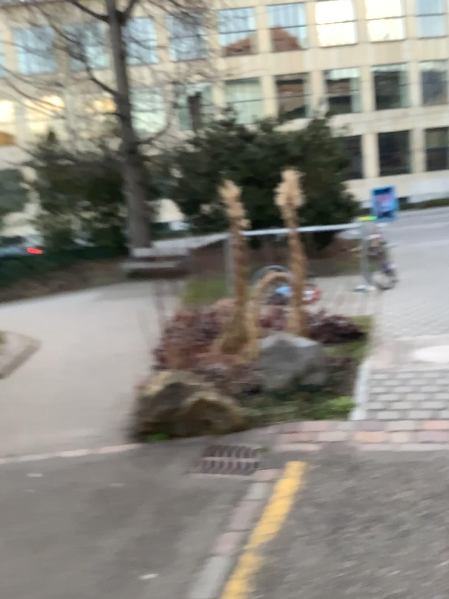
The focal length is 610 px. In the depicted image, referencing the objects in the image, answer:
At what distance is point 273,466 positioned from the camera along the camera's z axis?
3.66 meters

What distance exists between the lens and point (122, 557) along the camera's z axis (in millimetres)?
2788

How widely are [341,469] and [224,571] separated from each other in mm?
1132

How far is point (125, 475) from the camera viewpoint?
3.71 m

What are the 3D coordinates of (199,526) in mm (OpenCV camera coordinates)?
(-121, 1105, 3014)

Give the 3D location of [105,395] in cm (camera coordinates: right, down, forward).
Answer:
(-96, 77, 498)

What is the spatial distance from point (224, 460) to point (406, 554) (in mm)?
1456

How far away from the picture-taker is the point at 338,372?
15.9 ft

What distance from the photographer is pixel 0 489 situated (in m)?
3.64

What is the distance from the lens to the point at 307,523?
2.92 meters

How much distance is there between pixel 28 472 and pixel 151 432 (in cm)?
84

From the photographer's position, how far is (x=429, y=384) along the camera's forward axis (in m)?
4.59

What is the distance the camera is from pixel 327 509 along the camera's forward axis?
119 inches

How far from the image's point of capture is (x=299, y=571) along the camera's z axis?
2.53 metres

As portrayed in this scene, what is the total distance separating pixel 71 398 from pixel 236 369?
134cm

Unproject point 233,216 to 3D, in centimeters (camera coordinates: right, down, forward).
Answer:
(7, -66, 489)
